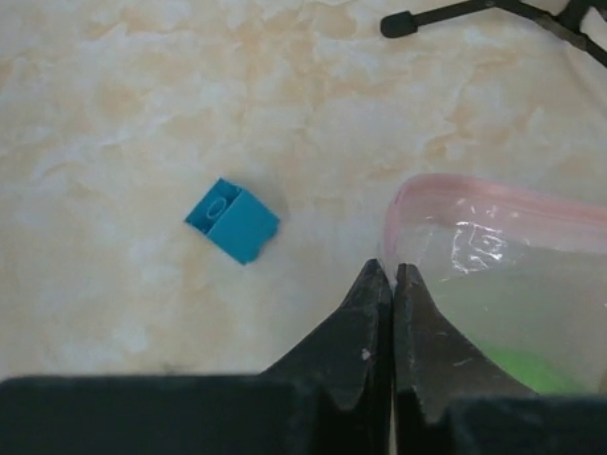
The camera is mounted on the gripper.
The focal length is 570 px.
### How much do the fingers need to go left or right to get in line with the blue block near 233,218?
left by 8.1 cm

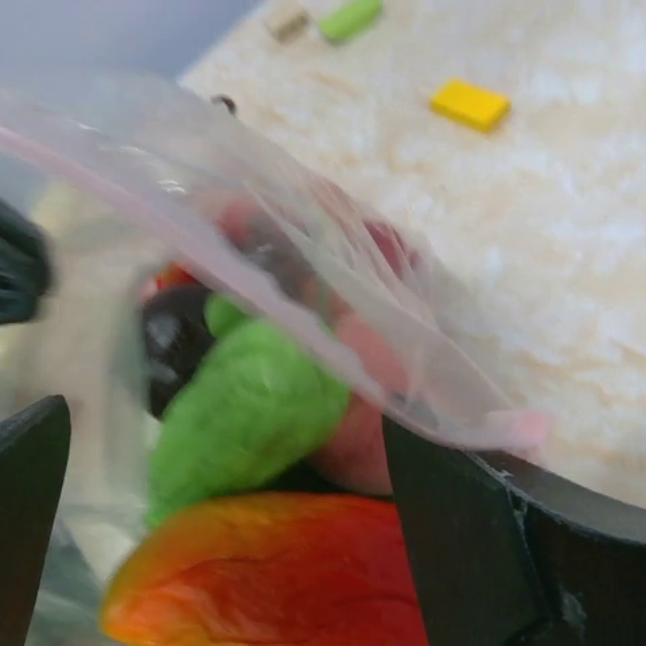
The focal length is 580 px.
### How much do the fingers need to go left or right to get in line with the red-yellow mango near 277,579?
right by 1.4 cm

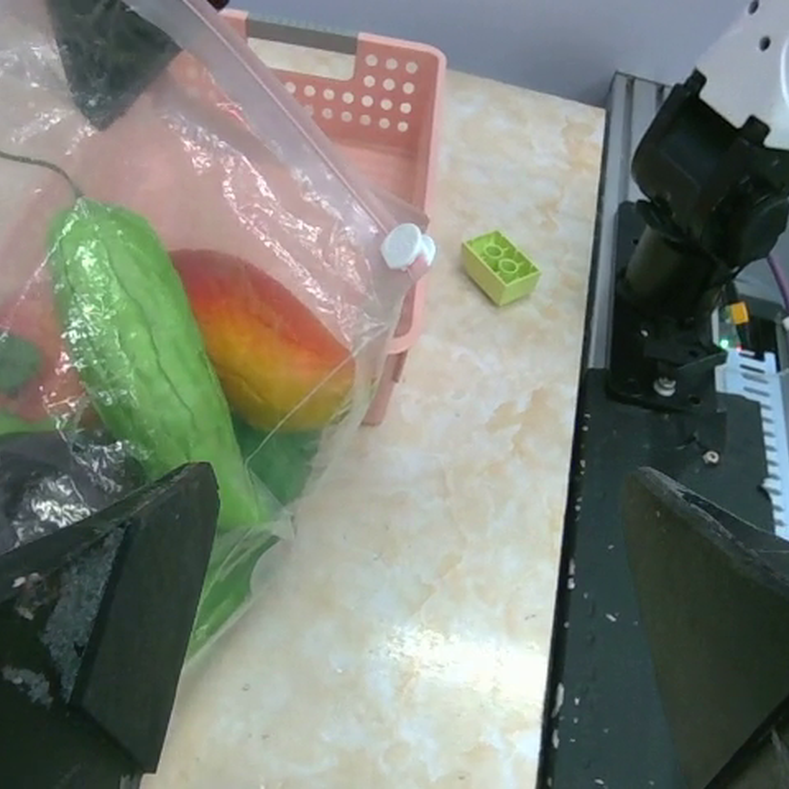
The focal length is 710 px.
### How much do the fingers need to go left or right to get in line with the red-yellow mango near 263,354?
left by 5.3 cm

